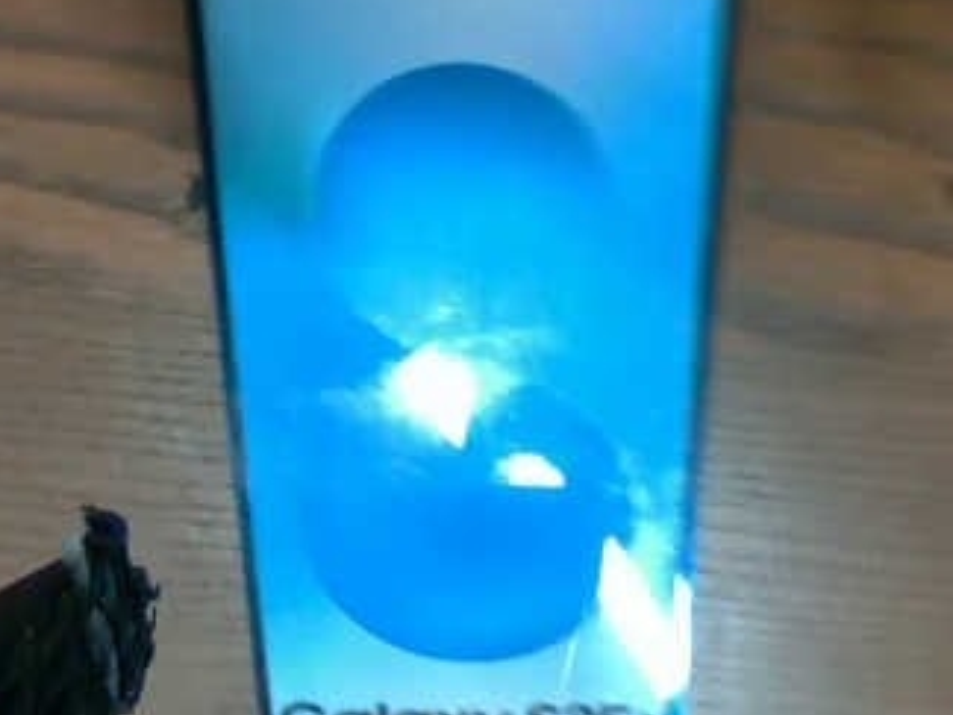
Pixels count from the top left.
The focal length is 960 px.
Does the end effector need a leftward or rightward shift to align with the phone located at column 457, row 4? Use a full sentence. To bring the tool in line with the phone located at column 457, row 4, nudge it left.
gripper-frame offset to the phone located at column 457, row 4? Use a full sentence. The fingertips will meet the phone located at column 457, row 4 after a gripper-frame move of 0.017 m left, 0.049 m up and 0.063 m forward.
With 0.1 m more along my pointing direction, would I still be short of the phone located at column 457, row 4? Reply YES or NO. NO
